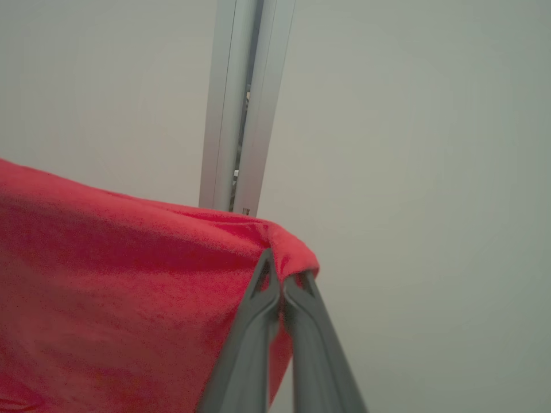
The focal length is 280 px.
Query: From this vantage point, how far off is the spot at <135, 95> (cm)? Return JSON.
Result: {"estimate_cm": 33.7}
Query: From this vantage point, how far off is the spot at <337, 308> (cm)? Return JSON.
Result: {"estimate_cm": 33.6}
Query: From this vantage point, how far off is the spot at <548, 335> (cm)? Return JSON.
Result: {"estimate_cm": 28.1}
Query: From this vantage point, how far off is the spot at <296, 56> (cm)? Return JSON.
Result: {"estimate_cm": 31.0}
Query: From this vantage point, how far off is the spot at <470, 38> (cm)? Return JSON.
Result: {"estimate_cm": 25.6}
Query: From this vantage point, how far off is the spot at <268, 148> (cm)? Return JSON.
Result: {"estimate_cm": 32.9}
